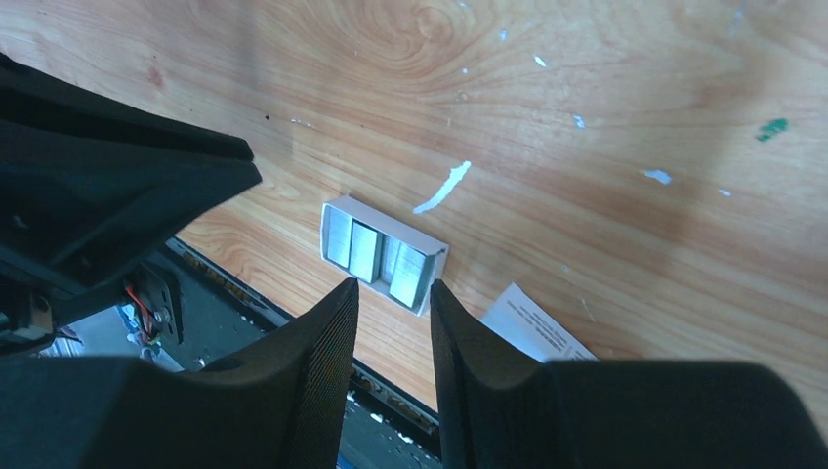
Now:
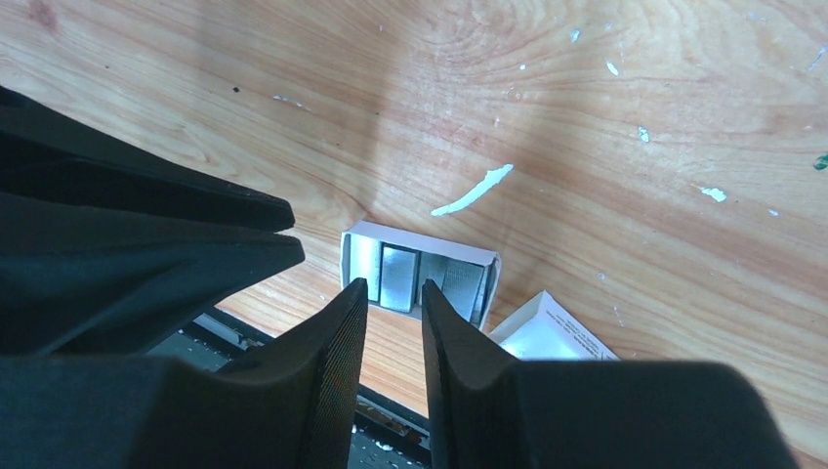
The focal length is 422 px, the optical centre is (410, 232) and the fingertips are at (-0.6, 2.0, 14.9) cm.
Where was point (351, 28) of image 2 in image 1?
[336, 57]
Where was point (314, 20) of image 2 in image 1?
[310, 54]
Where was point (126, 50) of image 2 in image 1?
[201, 96]
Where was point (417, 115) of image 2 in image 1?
[390, 124]
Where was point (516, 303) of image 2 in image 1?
[491, 296]
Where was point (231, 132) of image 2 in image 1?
[268, 153]
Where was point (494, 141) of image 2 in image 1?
[452, 141]
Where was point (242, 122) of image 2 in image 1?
[274, 143]
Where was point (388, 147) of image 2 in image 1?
[373, 154]
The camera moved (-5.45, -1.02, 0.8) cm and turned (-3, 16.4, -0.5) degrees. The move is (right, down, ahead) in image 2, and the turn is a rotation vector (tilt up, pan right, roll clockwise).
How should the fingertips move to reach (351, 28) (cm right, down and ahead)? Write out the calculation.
Match in image 1: (336, 57)
Lens distortion: small
Without the rotation = (336, 57) rotated by (3, -16.4, 0.5) degrees = (199, 10)
Shift in x = 199 − 351 = -152 px
Pixels from centre = 199 − 410 = -211 px
Depth = (focal length × move right − pixels from centre × move ahead) / shift = (422 × (-5.45) − (-211) × 0.8) / (-152) = (-2299.9 − (-168.8)) / (-152) = -2131.1 / (-152) = 14.0 cm
Right of the camera = (x − centre x) × depth / focal length = (351 − 410) × 14.0 / 422 = -2.0 cm
Down from the camera = (y − centre y) × depth / focal length = (28 − 232) × 14.0 / 422 = -6.8 cm
From the fingertips = (right, down, depth) − fingertips = (-2.0, -6.8, 14.0) − (-0.6, 2.0, 14.9) = (-1.4, -8.8, -0.9) cm
Between the fingers? no
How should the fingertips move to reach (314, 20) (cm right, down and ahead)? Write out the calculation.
Match in image 1: (310, 54)
Lens distortion: small
Without the rotation = (310, 54) rotated by (3, -16.4, 0.5) degrees = (166, 2)
Shift in x = 166 − 314 = -148 px
Pixels from centre = 166 − 410 = -244 px
Depth = (focal length × move right − pixels from centre × move ahead) / shift = (422 × (-5.45) − (-244) × 0.8) / (-148) = (-2299.9 − (-195.2)) / (-148) = -2104.7 / (-148) = 14.2 cm
Right of the camera = (x − centre x) × depth / focal length = (314 − 410) × 14.2 / 422 = -3.2 cm
Down from the camera = (y − centre y) × depth / focal length = (20 − 232) × 14.2 / 422 = -7.1 cm
From the fingertips = (right, down, depth) − fingertips = (-3.2, -7.1, 14.2) − (-0.6, 2.0, 14.9) = (-2.6, -9.1, -0.7) cm
Between the fingers? no
